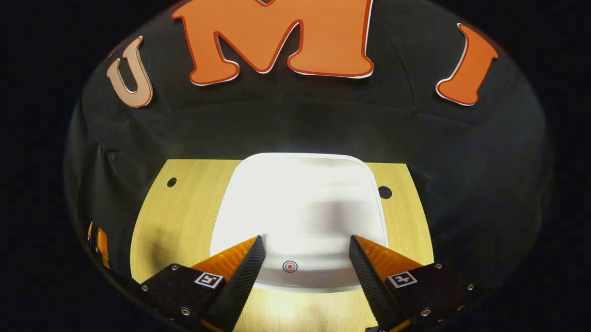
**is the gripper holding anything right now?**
no, its fingers are apart with nothing held between them.

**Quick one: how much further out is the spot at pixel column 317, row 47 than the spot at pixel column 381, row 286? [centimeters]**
approx. 13.0 centimeters

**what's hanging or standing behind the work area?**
a black backdrop with big orange letters

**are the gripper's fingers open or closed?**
the fingers are open.

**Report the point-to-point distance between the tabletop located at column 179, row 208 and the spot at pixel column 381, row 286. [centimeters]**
approx. 61.2 centimeters

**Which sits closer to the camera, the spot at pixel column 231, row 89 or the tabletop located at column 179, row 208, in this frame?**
the spot at pixel column 231, row 89

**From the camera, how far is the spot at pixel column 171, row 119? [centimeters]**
approx. 34.9 centimeters

